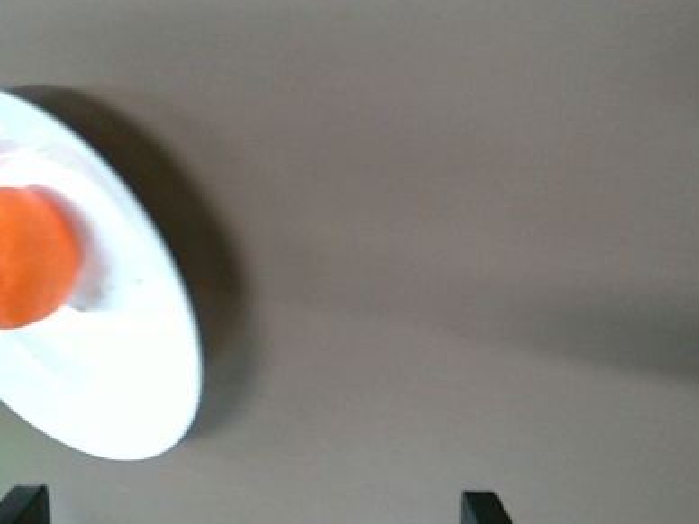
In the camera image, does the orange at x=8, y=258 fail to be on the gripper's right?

yes

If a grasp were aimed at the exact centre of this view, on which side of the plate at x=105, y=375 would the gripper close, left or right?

right

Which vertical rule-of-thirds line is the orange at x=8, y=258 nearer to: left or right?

left

